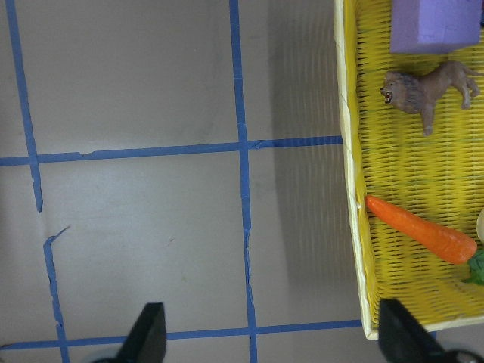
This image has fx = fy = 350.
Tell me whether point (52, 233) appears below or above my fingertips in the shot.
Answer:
above
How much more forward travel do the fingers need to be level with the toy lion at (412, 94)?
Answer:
around 21.9 centimetres
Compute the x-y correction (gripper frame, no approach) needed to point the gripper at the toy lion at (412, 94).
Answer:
right 16.1 centimetres and up 12.8 centimetres
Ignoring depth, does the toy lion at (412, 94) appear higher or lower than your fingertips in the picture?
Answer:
higher
